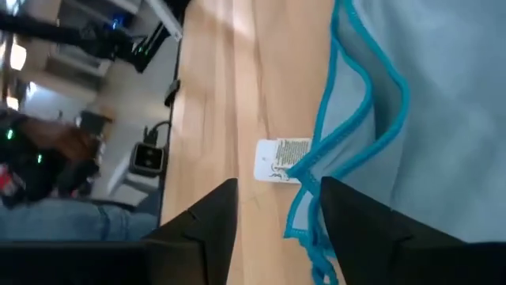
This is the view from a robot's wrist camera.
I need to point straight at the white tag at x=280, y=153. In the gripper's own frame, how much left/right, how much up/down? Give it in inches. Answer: 0.5 inches to the right, 1.2 inches down
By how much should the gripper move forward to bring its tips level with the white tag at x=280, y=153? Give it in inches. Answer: about 4.4 inches
